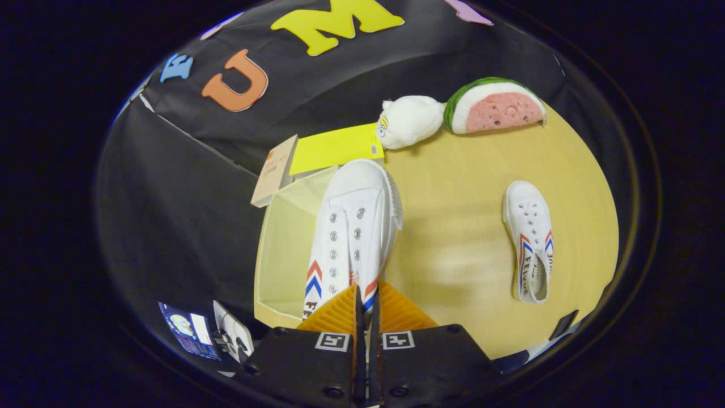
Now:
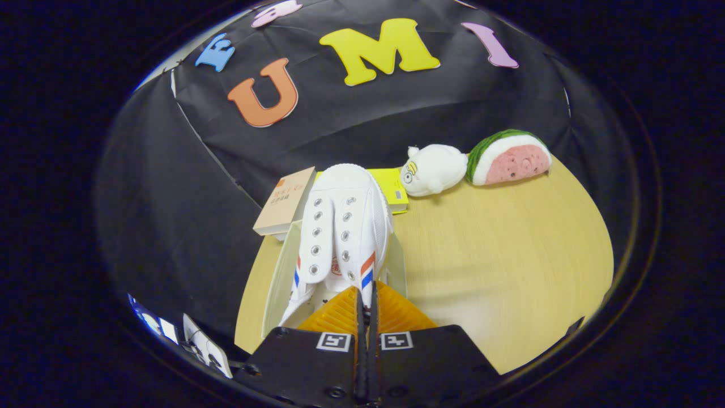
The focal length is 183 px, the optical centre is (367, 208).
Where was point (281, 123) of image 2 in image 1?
[258, 102]
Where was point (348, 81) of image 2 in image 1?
[311, 53]
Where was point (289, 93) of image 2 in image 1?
[258, 75]
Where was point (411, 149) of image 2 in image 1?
[385, 103]
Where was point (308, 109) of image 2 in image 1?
[280, 84]
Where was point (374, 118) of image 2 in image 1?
[346, 79]
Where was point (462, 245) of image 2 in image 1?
[439, 197]
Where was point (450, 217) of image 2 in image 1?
[428, 168]
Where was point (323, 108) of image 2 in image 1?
[293, 80]
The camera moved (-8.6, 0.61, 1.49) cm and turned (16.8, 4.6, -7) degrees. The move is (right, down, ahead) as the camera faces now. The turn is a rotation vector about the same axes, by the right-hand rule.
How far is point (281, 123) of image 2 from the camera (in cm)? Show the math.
In image 1: (258, 102)
Lens distortion: too large to triangulate
Depth ≈ 56.8 cm
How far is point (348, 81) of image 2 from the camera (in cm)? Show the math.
In image 1: (311, 53)
Lens distortion: too large to triangulate
Depth ≈ 46.7 cm
